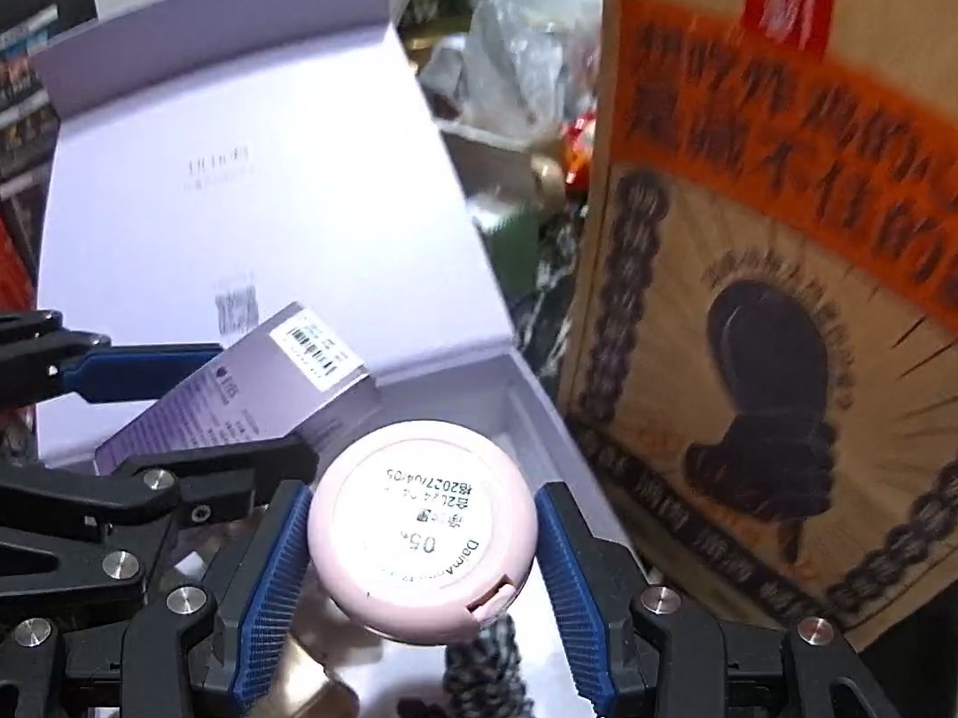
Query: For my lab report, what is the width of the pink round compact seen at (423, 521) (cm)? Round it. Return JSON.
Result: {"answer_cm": 5}
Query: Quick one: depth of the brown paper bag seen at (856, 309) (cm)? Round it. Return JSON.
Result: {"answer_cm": 9}
